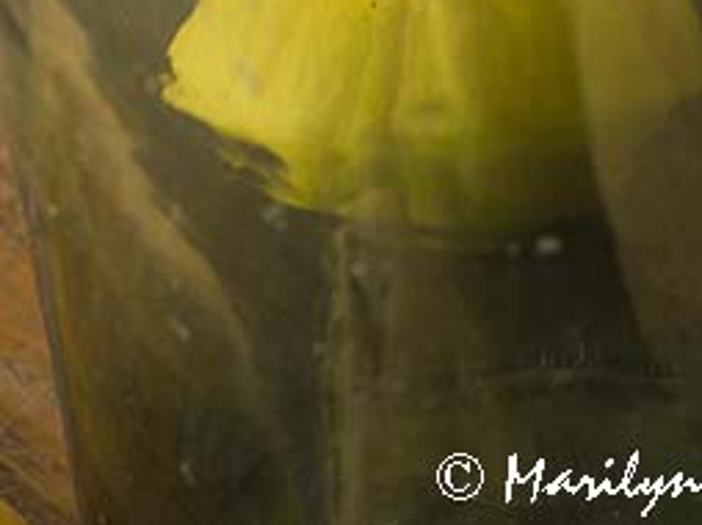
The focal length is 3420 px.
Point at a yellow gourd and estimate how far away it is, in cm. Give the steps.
Pixel: (440, 26)
Edge pixels: (175, 42), (689, 4)
Size in pixels = sqrt((689 - 175)**2 + (42 - 4)**2) = 515 px
Actual size ~ 8.5 cm
Depth = focal length * actual size / size in pixels = 3420 * 8.5 / 515 = 56.4 cm
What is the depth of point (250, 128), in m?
0.57
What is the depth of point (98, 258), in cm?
61.0
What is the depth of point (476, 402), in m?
0.60
